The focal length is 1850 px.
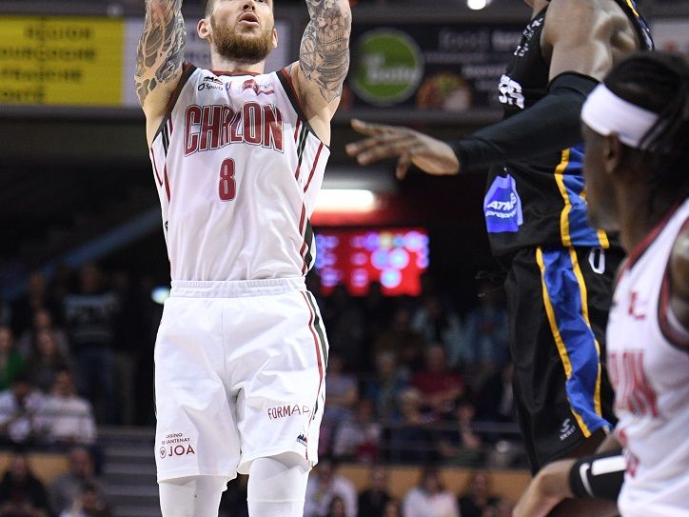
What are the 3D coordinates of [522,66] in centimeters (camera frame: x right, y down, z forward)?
(52, -56, 546)

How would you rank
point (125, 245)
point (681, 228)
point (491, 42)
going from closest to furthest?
point (681, 228)
point (491, 42)
point (125, 245)

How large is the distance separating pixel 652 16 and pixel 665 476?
1725 cm

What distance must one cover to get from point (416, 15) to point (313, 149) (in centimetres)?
1475

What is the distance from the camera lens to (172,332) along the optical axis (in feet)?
19.7

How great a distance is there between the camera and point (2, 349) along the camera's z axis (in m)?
18.7

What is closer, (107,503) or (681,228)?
(681,228)

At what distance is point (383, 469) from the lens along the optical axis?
17418 millimetres

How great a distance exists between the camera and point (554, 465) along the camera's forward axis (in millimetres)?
4310

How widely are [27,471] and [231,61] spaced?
11.1m

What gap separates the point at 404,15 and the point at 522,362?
15.6m

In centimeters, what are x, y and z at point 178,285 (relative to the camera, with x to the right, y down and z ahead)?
(-55, 9, 613)

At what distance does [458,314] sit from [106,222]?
5.12 metres

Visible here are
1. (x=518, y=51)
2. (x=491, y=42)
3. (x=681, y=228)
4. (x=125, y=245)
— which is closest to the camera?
(x=681, y=228)

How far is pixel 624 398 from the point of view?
3858 millimetres

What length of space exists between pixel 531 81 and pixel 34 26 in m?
16.1

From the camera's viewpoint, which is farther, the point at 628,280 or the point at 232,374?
the point at 232,374

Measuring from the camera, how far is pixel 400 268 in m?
25.1

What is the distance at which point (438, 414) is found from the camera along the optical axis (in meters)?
19.1

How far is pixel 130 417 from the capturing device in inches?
806

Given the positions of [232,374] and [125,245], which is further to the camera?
[125,245]

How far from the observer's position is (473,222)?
25.5 m

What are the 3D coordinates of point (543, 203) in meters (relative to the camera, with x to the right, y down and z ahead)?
(0.59, -0.16, 5.52)
